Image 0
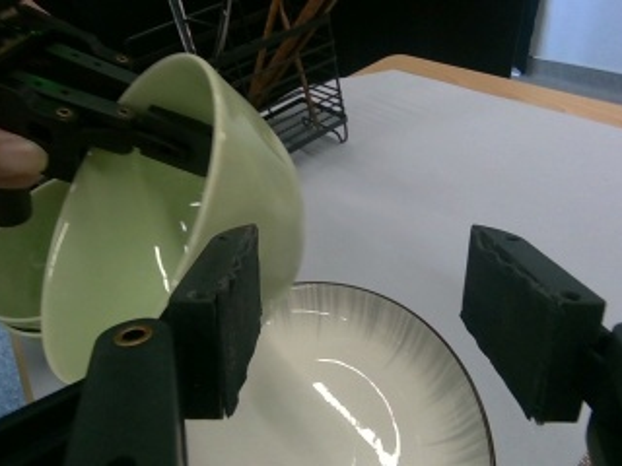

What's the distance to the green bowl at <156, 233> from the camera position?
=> approx. 210 mm
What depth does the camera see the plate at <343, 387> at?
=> approx. 232 mm
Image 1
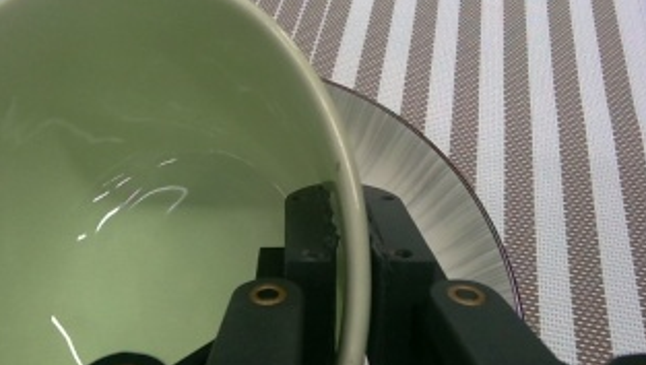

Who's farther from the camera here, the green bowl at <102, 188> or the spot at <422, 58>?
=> the spot at <422, 58>
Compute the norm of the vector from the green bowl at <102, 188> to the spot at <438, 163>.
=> approx. 111 mm
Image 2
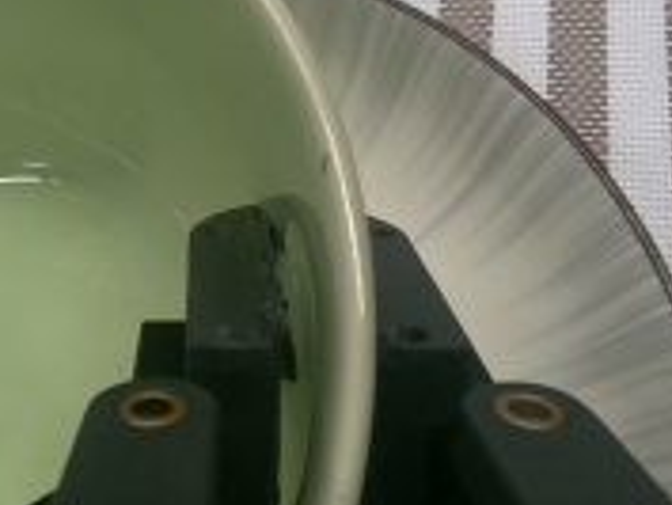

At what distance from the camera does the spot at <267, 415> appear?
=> approx. 71 mm
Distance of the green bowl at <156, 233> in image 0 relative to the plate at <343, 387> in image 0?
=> approx. 128 mm
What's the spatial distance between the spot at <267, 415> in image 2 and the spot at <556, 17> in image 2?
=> approx. 137 mm
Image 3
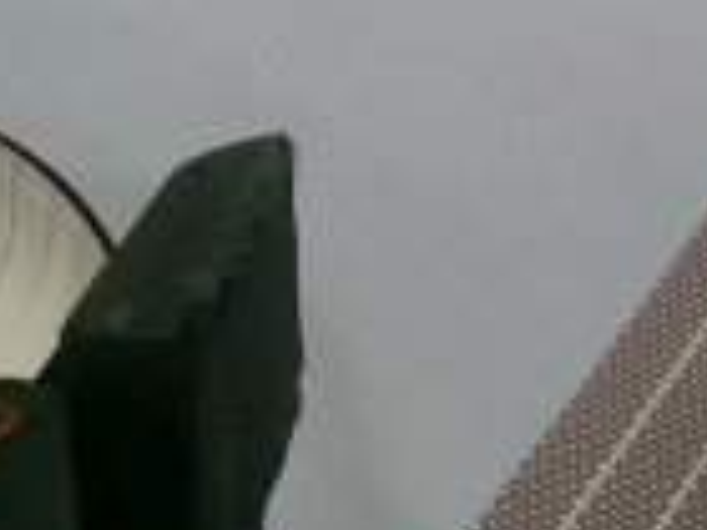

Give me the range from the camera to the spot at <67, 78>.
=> approx. 266 mm
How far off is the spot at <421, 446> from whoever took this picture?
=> approx. 197 mm
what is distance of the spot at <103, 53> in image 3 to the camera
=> approx. 269 mm
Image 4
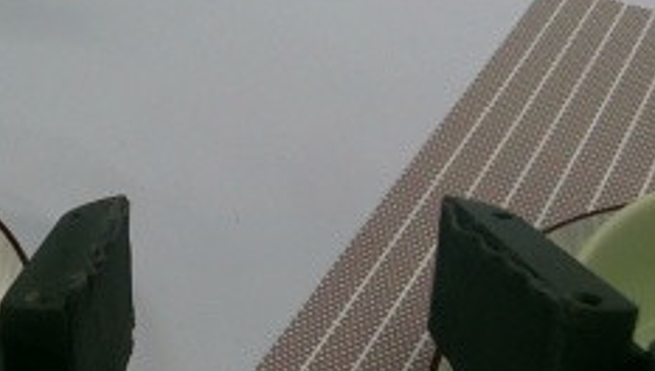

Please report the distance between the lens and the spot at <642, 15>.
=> approx. 318 mm
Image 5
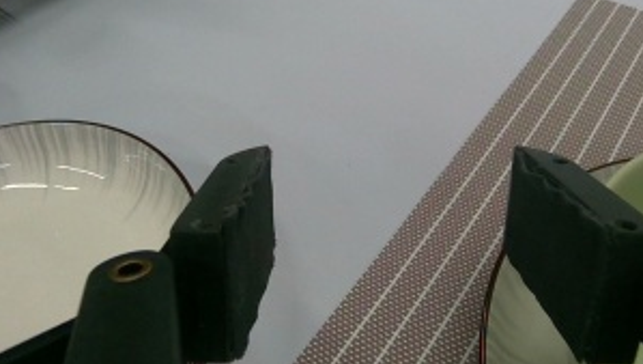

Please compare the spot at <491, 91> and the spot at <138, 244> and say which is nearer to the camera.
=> the spot at <138, 244>
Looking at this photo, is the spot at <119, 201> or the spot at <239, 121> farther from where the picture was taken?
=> the spot at <239, 121>
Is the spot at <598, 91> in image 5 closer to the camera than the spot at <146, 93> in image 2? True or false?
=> false
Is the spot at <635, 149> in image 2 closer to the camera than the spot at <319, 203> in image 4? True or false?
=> true
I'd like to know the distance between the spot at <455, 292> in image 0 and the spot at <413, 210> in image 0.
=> approx. 91 mm
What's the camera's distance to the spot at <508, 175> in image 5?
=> approx. 219 mm
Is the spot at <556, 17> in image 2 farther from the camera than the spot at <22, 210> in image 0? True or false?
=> false
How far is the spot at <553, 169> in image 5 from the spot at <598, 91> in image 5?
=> approx. 201 mm
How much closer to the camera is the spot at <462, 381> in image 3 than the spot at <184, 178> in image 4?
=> 35 mm
